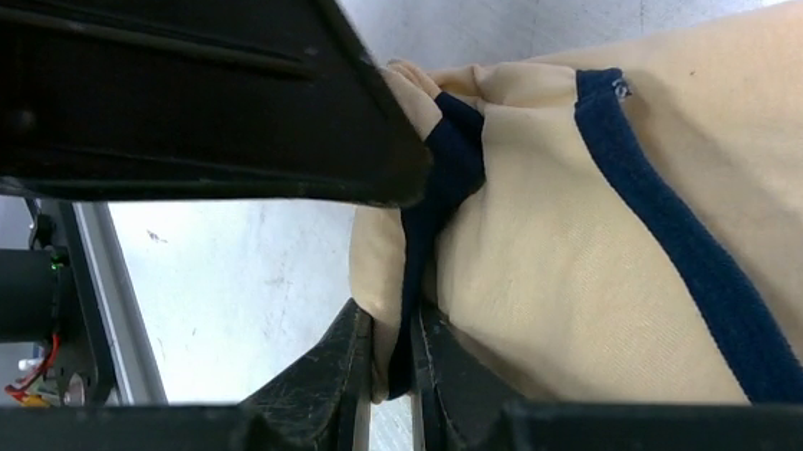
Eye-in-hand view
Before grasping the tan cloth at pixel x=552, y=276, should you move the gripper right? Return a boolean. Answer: True
